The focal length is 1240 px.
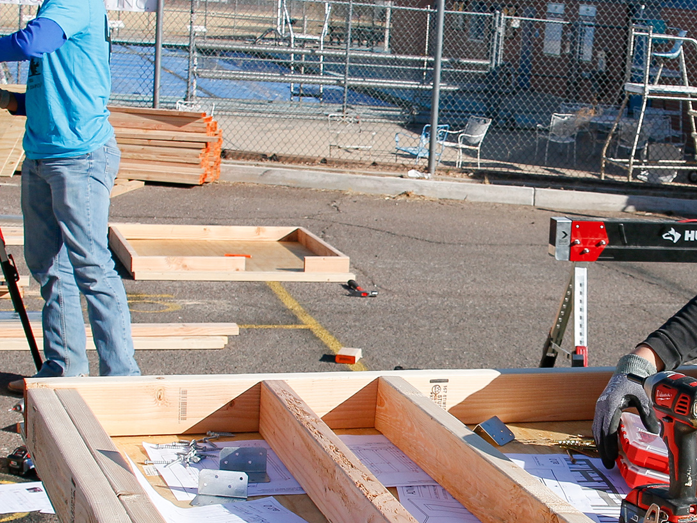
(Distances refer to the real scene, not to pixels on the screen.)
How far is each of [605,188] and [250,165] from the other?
4344 mm

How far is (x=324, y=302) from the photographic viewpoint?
9.06 metres

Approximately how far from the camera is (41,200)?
621 centimetres

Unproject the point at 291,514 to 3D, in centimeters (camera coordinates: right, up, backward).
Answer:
(-12, -55, -272)

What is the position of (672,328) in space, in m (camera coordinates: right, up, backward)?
(0.79, -0.16, -2.97)

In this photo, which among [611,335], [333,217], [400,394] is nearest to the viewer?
[400,394]

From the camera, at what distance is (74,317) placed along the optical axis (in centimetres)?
620

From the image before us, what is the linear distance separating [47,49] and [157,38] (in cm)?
882

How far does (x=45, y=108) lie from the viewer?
6.02 meters

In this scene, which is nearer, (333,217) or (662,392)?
(662,392)

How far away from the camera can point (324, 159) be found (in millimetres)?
16026

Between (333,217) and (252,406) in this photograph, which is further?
(333,217)

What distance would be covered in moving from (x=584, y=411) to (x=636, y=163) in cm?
1383

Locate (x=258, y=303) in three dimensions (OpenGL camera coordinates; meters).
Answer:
(-0.61, -0.30, -8.98)

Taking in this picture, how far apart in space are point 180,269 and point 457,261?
266cm

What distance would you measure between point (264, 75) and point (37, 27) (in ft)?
52.1

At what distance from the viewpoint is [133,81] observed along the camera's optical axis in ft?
75.7

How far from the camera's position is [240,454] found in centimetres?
312

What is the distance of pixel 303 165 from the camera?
15288 millimetres

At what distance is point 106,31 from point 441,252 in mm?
5360

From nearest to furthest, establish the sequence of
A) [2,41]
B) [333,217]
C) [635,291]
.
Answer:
[2,41] → [635,291] → [333,217]

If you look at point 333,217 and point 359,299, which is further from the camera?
point 333,217

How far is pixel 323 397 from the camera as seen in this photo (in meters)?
3.26
